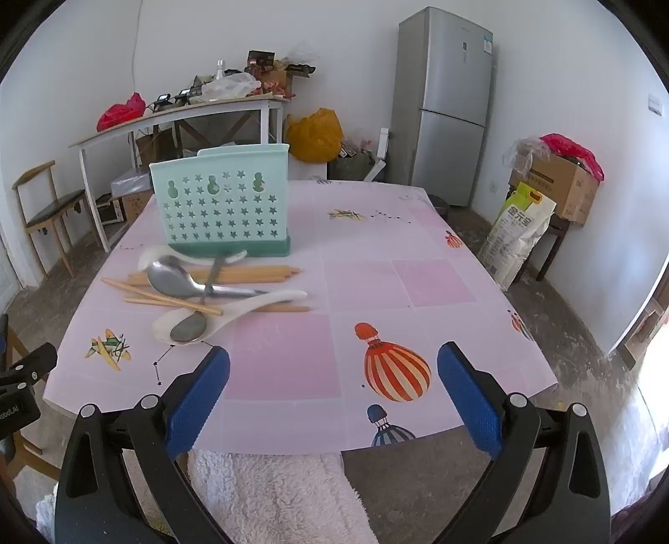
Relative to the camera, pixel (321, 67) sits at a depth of 1.598 meters.
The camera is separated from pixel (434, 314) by 0.273 meters.
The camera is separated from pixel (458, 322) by 0.265 meters.
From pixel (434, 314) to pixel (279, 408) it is 0.193 meters.
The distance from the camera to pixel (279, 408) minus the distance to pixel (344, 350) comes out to -0.051 meters.
